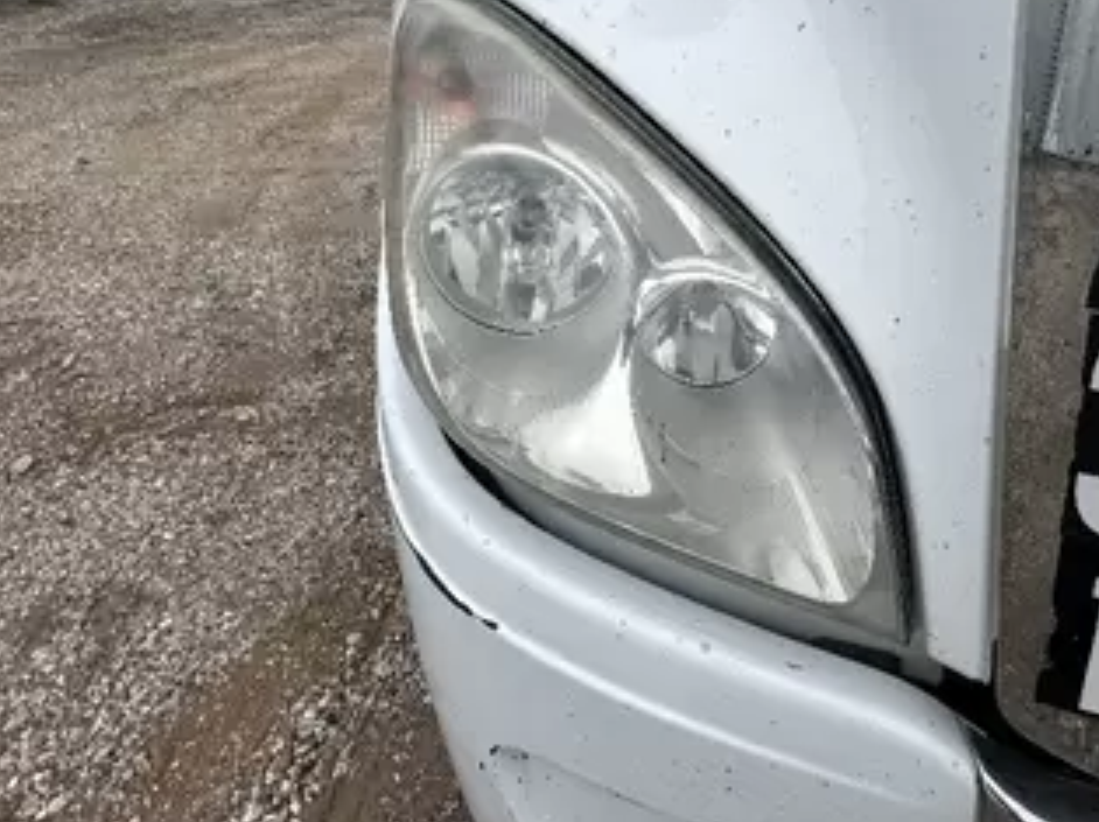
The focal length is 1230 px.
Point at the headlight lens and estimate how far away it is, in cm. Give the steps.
Location: (617, 323)
Edge pixels: (400, 29), (883, 631)
Size in pixels = sqrt((883 - 400)^2 + (631 - 29)^2) = 772 px
True size: about 53.2 cm
Distance from the camera = focal length * true size / size in pixels = 1230 * 53.2 / 772 = 84.8 cm
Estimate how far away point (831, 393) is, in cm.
80.2
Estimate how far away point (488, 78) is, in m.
0.862
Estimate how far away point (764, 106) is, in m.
0.800
